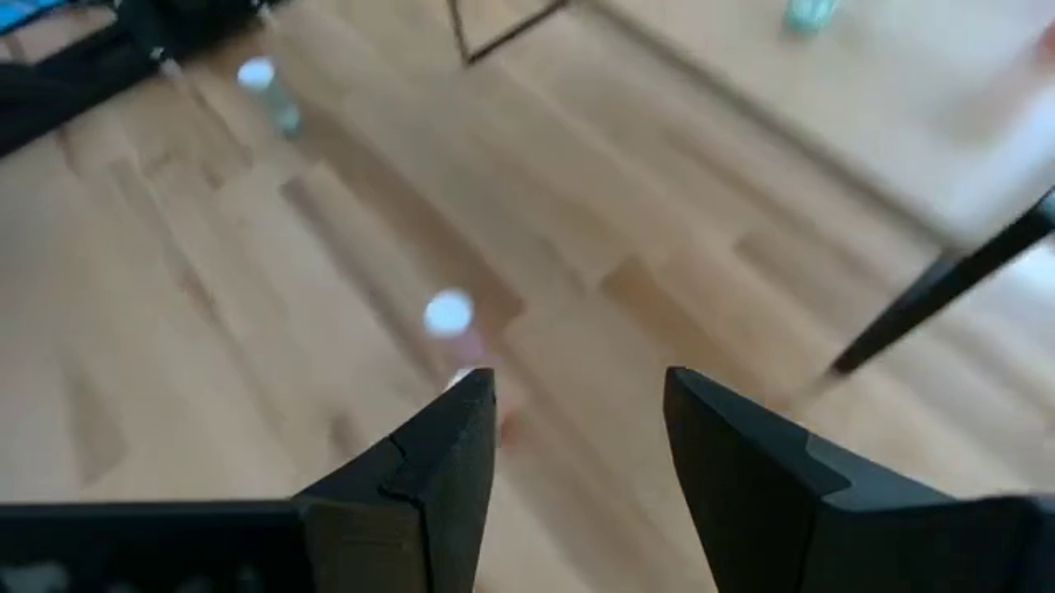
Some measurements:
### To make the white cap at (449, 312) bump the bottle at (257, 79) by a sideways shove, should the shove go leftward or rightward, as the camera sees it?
leftward

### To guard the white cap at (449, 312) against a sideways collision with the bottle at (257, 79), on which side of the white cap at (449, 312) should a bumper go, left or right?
left

